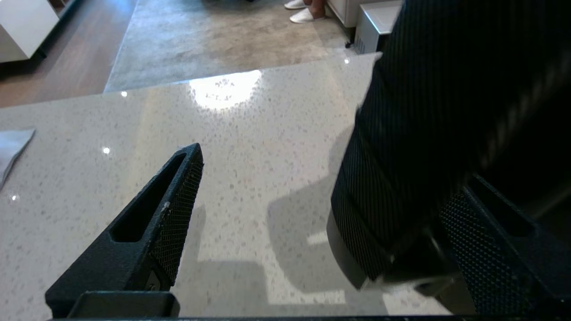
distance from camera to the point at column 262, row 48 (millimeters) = 1973
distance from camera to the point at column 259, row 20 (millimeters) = 2246
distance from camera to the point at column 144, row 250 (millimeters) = 74
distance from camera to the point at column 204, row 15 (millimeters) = 2355
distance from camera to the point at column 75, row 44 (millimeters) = 2160
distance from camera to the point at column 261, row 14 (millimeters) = 2315
